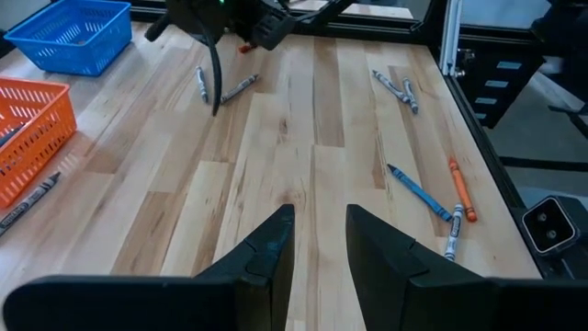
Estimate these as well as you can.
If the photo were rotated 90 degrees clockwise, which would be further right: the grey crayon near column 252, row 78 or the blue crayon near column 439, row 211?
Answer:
the grey crayon
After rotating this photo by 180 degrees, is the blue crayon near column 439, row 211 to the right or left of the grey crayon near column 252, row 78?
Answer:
left
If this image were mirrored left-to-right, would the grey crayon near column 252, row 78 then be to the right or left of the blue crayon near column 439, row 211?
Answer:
right
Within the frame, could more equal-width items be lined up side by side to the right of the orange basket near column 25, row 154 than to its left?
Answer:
yes
